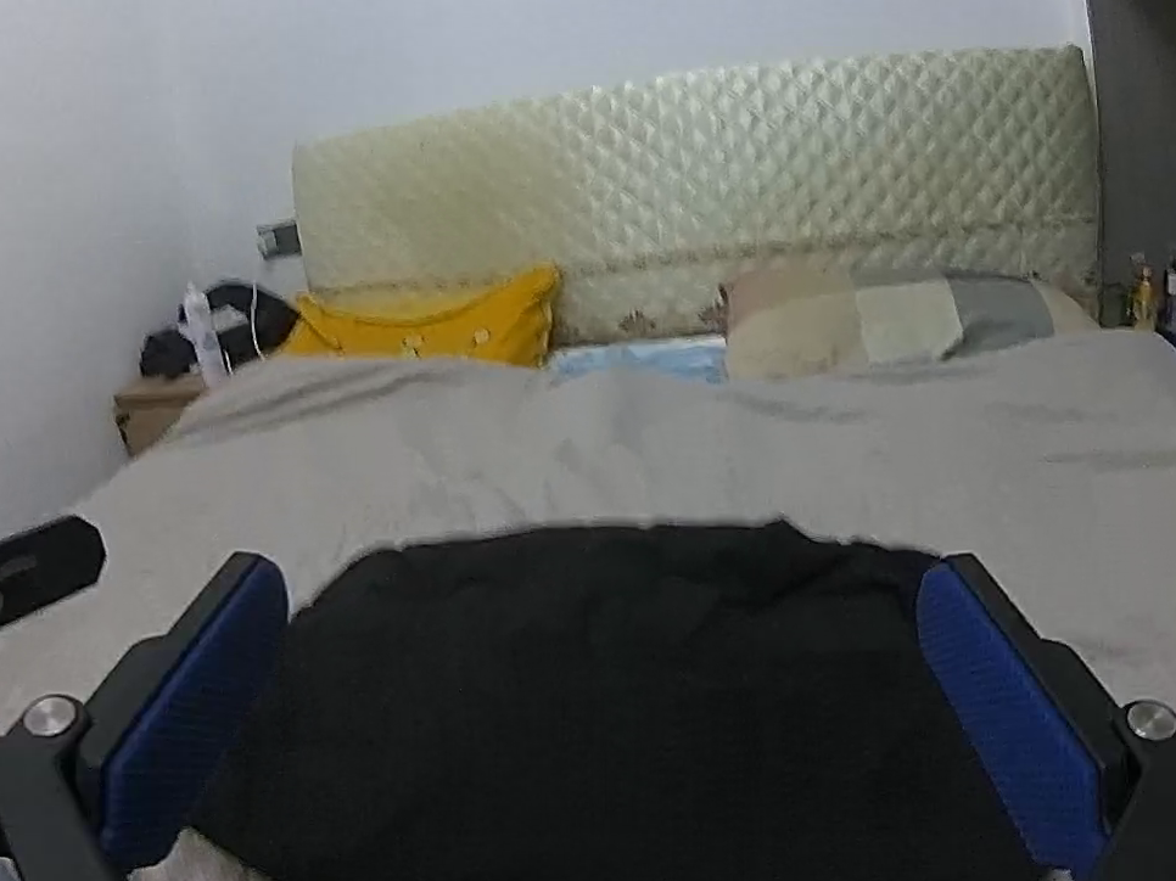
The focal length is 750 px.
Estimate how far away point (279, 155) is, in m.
1.714
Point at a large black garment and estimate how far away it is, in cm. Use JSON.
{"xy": [679, 756], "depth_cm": 33.9}
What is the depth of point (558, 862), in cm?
30.5
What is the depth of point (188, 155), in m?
1.779
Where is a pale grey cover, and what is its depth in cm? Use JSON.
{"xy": [1126, 498], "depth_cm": 64.4}
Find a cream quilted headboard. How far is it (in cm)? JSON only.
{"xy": [929, 157], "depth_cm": 130.6}
